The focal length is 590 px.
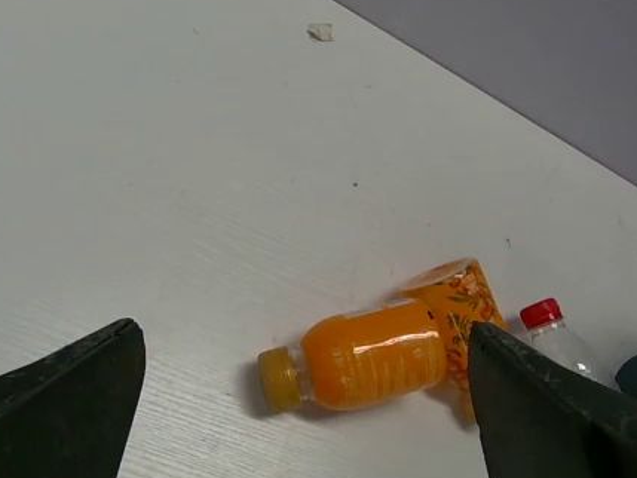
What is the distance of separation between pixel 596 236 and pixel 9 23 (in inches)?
22.31

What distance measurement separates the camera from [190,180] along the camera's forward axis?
440 millimetres

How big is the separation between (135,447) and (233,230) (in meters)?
0.17

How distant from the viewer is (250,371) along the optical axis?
0.40 m

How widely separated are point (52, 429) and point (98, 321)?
286 mm

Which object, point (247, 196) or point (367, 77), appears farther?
point (367, 77)

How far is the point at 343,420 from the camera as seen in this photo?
0.41m

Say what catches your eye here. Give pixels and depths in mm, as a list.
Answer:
- small white scrap [322,31]: 565 mm
- orange bottle [373,357]: 367 mm

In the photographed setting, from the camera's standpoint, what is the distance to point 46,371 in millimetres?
104

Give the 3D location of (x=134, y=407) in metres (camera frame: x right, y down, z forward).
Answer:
(-0.046, 0.042, 0.143)

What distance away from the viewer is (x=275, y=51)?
1.739 feet

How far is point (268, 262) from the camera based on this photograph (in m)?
0.44

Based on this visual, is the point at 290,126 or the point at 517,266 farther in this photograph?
the point at 517,266

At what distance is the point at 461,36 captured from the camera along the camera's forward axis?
583mm

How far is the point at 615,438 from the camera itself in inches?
2.86

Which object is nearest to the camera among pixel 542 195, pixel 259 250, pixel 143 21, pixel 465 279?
pixel 465 279

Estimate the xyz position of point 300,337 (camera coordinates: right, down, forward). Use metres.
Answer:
(-0.013, 0.072, 0.421)

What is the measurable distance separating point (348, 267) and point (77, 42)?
27.0 cm
